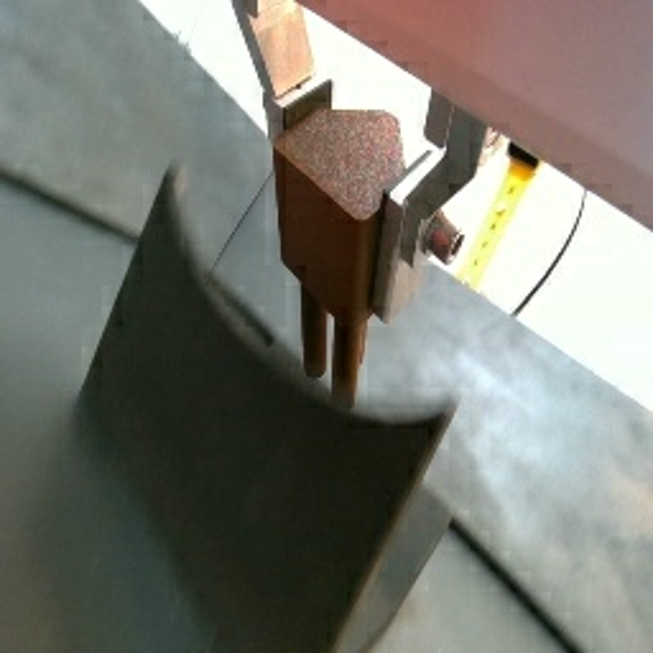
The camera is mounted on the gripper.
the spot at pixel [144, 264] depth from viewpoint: 14.7 centimeters.
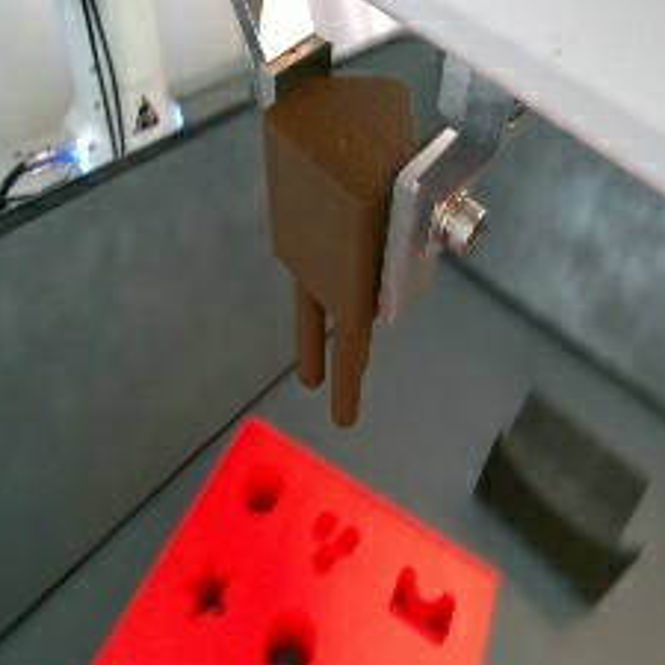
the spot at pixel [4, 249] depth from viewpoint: 35.8 centimeters.
